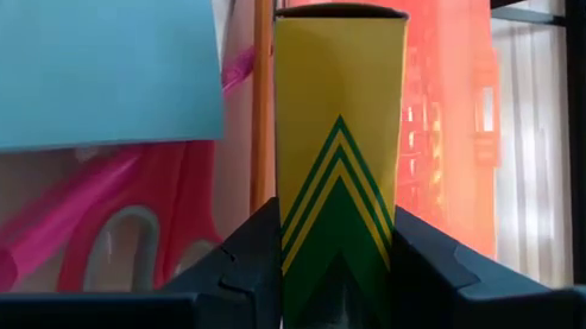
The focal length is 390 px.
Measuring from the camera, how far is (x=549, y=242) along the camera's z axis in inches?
16.36

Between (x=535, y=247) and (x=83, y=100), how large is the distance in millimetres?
427

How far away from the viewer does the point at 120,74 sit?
0.120 meters

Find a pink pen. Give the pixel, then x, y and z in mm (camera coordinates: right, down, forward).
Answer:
[231,71], at (-26, -39, 160)

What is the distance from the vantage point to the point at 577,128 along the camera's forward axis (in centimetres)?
44.7

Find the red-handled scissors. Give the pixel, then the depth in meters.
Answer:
(111,233), 0.144 meters

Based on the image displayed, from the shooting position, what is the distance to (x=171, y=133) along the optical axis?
0.126m

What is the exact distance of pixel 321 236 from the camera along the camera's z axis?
75 mm

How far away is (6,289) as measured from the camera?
118 millimetres

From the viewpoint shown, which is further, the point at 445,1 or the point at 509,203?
the point at 509,203

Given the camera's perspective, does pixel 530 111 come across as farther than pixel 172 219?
Yes

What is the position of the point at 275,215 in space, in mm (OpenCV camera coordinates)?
(-4, 12, 90)

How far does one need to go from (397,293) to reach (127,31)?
0.359ft

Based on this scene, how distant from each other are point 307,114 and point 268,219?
29 mm

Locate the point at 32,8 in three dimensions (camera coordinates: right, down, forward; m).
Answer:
(-0.075, -0.045, 0.108)

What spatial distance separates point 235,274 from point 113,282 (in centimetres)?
10.1

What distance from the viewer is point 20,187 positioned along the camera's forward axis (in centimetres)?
12.2

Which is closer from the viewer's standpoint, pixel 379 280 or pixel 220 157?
pixel 379 280

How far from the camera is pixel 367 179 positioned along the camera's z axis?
0.073m
